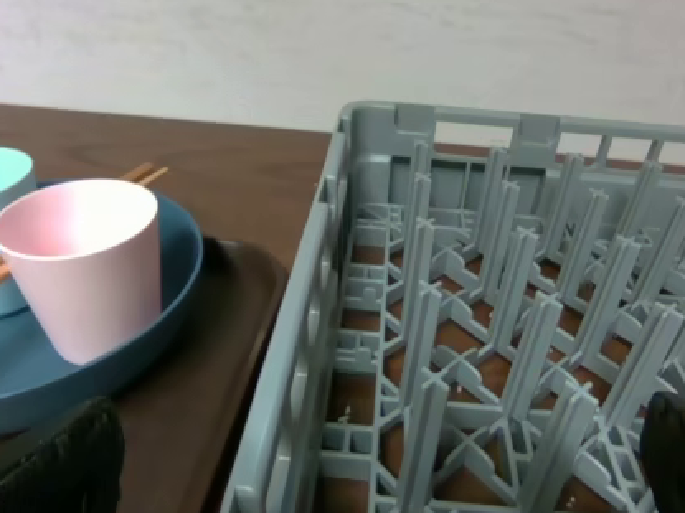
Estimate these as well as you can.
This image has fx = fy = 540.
What's the front-to-back distance from the point at (151,485) to the point at (240,271), relative to the camera?
1) 0.128 m
2) 0.238 m

1) 0.128 m

I want to know how far the point at (292,490) is from the camera.
1) 0.670 m
2) 1.266 m
3) 0.355 m
4) 0.188 m

4) 0.188 m

Which one is farther, camera-wise: the point at (85,89) or the point at (61,315)?
1) the point at (61,315)
2) the point at (85,89)

2) the point at (85,89)

distance from camera to the point at (548,287)?
1) 0.366 m
2) 0.177 m

1) 0.366 m

